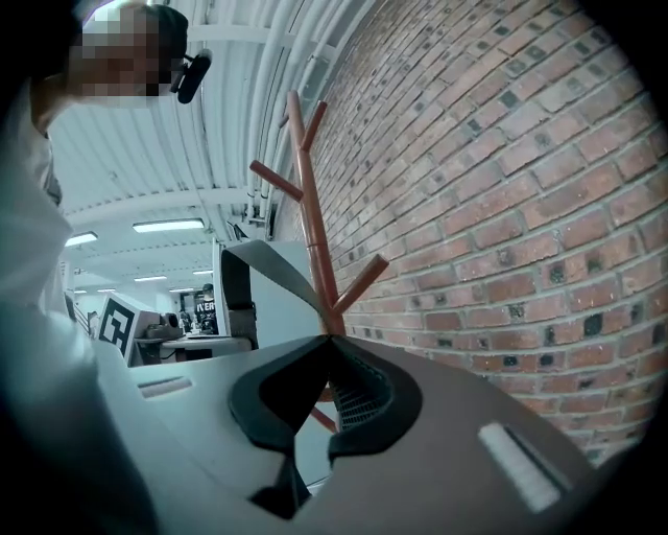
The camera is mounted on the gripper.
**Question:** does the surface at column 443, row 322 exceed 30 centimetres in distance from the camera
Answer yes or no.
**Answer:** Yes.

